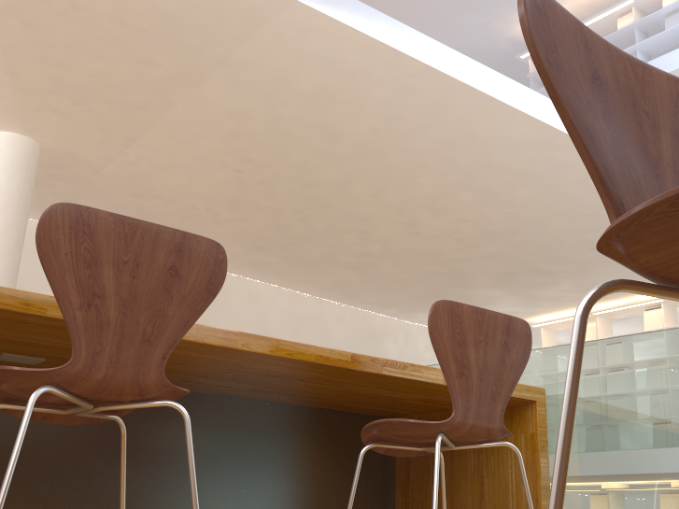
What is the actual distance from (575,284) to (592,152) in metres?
8.73

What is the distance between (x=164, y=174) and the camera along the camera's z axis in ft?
23.9

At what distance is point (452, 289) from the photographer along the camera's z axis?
971 cm

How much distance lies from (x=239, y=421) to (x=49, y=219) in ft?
5.10

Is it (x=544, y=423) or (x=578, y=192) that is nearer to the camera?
(x=544, y=423)

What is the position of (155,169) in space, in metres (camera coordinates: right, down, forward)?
(-1.59, -0.74, 7.21)

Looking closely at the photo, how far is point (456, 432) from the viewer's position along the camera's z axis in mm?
2096

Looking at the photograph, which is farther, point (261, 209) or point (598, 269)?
point (598, 269)

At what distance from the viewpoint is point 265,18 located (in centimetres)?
517

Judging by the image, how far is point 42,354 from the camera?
90.3 inches

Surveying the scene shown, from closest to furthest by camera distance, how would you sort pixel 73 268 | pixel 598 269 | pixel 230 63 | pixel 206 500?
pixel 73 268, pixel 206 500, pixel 230 63, pixel 598 269

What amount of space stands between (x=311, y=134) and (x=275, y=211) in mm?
1573

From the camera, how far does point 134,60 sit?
222 inches

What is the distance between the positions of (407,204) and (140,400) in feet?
20.0

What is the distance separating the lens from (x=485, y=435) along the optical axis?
2.15 meters

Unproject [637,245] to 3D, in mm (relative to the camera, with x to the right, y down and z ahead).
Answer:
(253, -8, 693)

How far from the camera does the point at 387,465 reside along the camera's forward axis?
10.8 feet

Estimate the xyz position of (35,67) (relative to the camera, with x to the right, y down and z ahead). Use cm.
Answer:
(-208, -128, 572)

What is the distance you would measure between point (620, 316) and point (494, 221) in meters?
3.26

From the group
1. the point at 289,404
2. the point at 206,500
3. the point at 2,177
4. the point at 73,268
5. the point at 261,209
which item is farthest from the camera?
the point at 261,209

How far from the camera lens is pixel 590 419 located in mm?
2780

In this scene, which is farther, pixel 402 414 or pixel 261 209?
pixel 261 209

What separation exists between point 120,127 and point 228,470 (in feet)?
14.0
